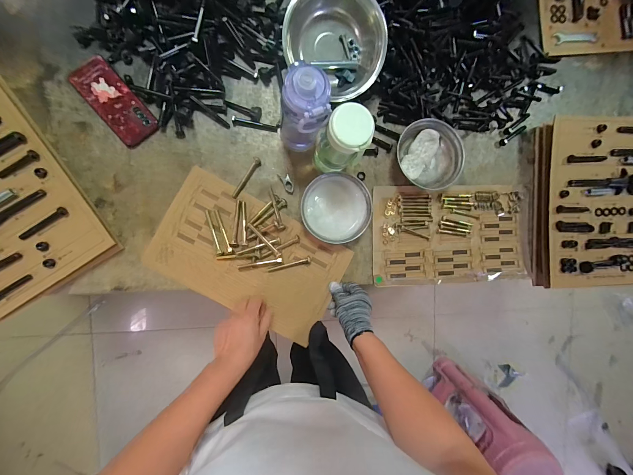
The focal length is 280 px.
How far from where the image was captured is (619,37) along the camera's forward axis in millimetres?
705

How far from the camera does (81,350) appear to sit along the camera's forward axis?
127.2 cm

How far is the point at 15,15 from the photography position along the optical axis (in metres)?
0.546

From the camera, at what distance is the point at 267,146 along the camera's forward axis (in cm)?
59.4

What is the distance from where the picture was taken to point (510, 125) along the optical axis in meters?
0.663

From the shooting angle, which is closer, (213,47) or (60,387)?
(213,47)

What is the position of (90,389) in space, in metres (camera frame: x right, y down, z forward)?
(-1.057, 0.714, 1.299)

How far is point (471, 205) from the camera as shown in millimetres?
649

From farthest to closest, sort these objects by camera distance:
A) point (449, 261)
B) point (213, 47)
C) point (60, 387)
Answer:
point (60, 387) > point (449, 261) > point (213, 47)

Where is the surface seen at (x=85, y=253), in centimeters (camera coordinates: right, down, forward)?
(-44.1, 3.1, 53.0)

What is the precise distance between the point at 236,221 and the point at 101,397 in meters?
1.333

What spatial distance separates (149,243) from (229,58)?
41.9 centimetres

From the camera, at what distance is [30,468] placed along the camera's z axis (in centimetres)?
127.4

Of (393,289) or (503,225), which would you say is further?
(393,289)

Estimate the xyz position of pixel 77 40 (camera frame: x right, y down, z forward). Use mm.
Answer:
(-475, -392, 551)

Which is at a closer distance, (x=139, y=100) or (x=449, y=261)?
(x=139, y=100)

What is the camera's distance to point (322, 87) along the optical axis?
0.395 meters

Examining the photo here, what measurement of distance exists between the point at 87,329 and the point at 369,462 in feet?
4.968

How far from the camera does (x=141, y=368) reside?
4.207 feet

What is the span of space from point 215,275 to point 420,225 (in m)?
0.467

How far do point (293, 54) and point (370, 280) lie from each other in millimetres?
494

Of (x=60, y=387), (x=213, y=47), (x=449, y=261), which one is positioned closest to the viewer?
(x=213, y=47)

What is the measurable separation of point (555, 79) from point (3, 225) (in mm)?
1244
